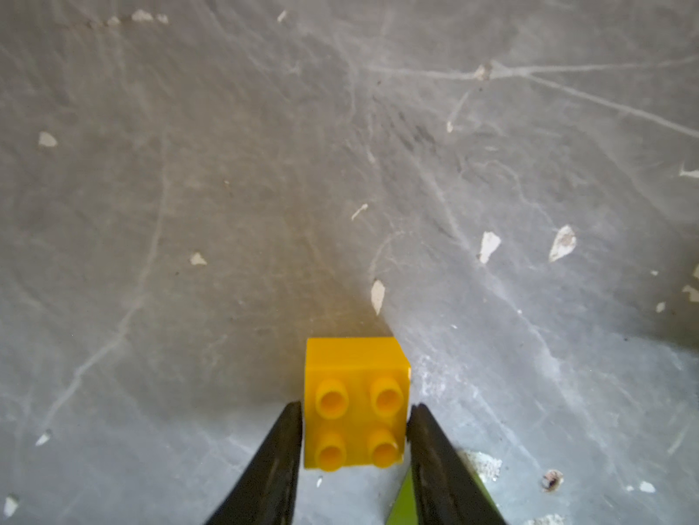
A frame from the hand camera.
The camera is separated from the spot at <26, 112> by 8.0 cm.
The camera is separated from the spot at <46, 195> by 8.5 cm.
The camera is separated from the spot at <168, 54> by 8.2 cm.
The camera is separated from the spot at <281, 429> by 8.1 cm.
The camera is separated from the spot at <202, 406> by 10.3 cm.
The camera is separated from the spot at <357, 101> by 9.0 cm.
